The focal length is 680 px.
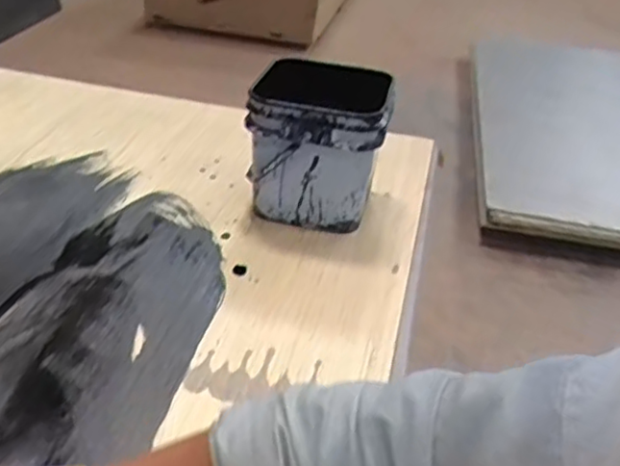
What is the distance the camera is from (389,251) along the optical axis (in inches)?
41.48

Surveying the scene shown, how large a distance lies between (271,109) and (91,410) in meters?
0.47

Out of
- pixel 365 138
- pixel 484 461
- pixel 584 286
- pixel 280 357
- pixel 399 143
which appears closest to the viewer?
pixel 484 461

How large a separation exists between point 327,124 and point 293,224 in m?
0.18

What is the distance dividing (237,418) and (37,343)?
46.3 cm

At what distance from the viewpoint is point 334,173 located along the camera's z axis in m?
1.00

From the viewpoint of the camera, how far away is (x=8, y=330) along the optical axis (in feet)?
2.69

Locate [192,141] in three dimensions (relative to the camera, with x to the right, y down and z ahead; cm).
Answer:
(-21.8, -17.1, 126.4)

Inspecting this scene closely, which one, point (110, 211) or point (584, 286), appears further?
point (584, 286)

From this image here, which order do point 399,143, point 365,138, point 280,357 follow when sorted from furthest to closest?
point 399,143
point 365,138
point 280,357

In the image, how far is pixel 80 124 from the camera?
127.7 cm

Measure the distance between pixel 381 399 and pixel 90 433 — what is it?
0.44 meters

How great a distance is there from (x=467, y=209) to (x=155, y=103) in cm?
160.6

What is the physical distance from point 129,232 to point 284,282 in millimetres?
251

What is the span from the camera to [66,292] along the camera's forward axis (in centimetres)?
87.9

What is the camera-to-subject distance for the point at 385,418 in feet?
1.21

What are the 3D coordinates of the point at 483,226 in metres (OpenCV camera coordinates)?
(0.680, -0.025, 2.715)

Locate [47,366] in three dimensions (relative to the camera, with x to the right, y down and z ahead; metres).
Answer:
(-0.298, 0.151, 0.764)

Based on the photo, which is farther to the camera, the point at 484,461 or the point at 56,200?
the point at 56,200

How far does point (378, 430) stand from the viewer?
0.36 m

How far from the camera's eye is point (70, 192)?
1.07 metres

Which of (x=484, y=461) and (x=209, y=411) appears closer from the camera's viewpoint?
(x=484, y=461)

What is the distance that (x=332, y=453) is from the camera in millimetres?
373
